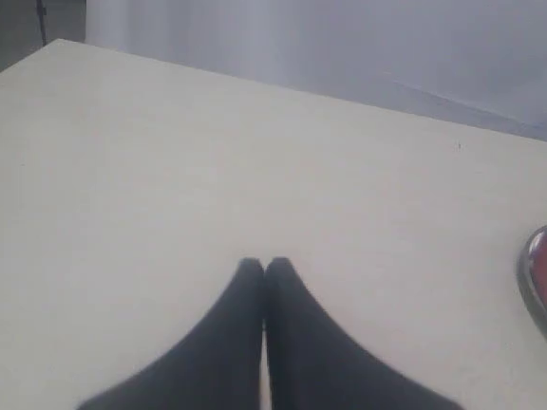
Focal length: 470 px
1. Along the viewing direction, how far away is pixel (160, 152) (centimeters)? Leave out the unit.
48.1
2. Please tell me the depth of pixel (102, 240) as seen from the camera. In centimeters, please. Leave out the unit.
36.9
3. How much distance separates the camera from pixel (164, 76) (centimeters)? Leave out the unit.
62.8
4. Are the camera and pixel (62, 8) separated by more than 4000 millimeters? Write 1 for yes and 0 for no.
0
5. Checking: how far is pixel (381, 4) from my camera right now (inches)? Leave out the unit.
34.4
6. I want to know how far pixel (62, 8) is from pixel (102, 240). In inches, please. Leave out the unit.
119.9
